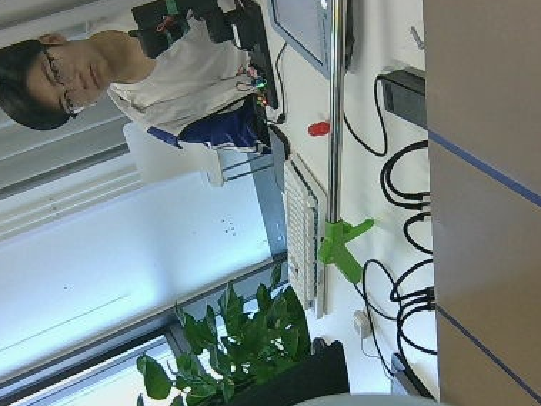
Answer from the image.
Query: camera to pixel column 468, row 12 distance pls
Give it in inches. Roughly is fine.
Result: about 21in
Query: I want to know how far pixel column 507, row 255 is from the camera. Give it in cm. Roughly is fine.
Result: about 62cm
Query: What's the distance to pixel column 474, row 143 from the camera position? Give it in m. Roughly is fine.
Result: about 0.60m
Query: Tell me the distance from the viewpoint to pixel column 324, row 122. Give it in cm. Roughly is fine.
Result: about 108cm
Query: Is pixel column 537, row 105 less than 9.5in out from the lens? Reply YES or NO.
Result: NO
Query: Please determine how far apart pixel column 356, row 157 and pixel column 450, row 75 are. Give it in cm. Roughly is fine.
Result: about 44cm
